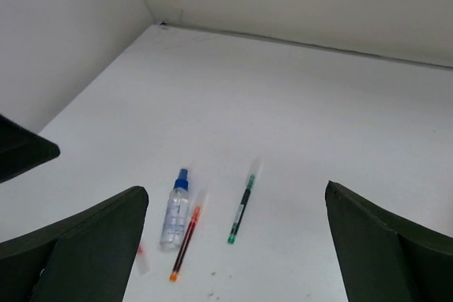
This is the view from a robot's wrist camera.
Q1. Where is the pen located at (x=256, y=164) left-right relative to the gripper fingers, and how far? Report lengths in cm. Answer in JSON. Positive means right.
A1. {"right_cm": 2.3}

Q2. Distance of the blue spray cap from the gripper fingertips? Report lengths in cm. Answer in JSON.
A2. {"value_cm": 36.7}

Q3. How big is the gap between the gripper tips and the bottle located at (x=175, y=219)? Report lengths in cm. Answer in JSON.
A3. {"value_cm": 33.9}

